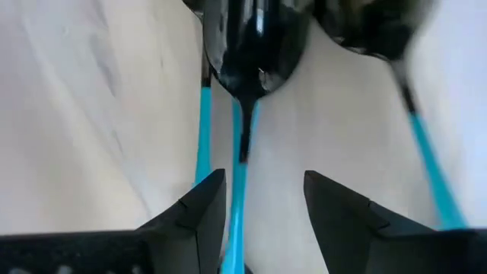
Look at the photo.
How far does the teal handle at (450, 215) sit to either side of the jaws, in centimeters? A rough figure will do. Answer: 9 cm right to line up with the teal handle at (450, 215).
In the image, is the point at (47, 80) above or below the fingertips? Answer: The point at (47, 80) appears above the fingertips in the image.
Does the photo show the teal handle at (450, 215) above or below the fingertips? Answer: The teal handle at (450, 215) appears below the fingertips in the photo.
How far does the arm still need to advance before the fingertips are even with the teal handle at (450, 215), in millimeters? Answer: Roughly 6 mm ahead of the tips.
